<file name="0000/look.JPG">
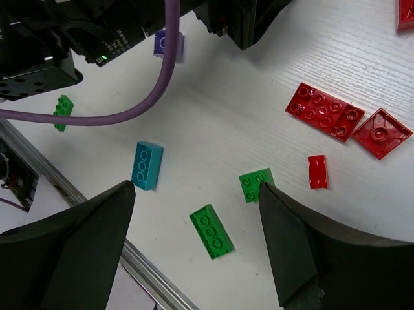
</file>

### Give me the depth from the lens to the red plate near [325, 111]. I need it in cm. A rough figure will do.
Around 23 cm.

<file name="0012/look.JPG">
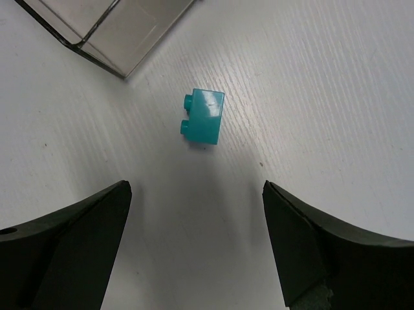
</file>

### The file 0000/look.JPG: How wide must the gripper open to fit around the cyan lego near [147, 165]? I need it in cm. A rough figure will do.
Probably around 4 cm.

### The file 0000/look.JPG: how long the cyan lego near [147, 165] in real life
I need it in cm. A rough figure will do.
I'd guess 7 cm.

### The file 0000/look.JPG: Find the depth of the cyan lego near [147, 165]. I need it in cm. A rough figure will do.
The depth is 36 cm.

